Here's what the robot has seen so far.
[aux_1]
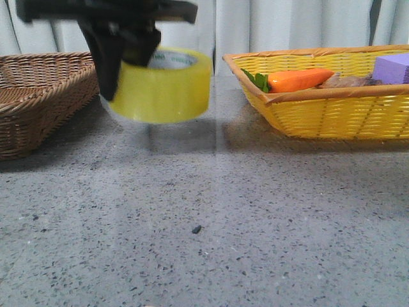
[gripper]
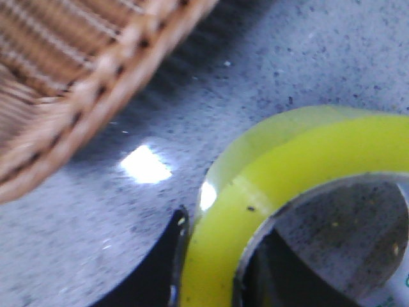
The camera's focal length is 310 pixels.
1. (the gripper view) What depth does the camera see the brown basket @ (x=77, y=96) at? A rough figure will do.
Approximately 12 centimetres
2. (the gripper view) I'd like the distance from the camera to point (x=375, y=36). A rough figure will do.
Approximately 18 centimetres
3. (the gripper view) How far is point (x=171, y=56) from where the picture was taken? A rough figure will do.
Approximately 18 centimetres
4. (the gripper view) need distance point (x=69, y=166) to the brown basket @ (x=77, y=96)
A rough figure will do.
Approximately 8 centimetres
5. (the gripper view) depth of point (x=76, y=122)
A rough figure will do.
Approximately 12 centimetres
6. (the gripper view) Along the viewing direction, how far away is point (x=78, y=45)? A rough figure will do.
Approximately 17 centimetres
